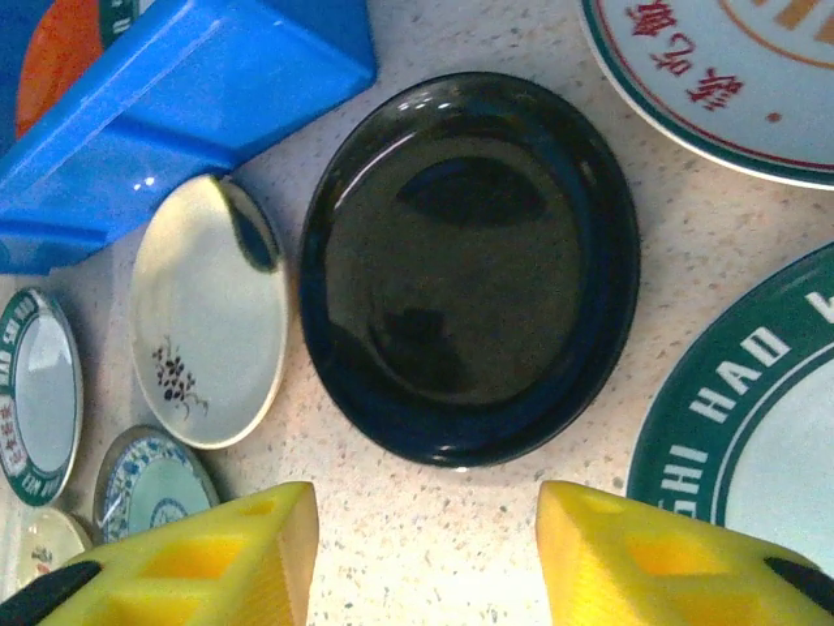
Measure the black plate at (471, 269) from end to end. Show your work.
True size: about 14.5 cm
Edges: (469, 72), (469, 466)
Size in pixels = 466 - 72 = 394 px
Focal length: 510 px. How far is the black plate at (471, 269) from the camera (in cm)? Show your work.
Depth = focal length * true size / size in pixels = 510 * 14.5 / 394 = 18.8 cm
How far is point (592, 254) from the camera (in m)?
0.17
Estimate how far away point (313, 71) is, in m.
0.21
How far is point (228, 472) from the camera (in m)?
0.30
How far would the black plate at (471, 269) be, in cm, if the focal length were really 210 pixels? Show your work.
Depth = focal length * true size / size in pixels = 210 * 14.5 / 394 = 7.7 cm
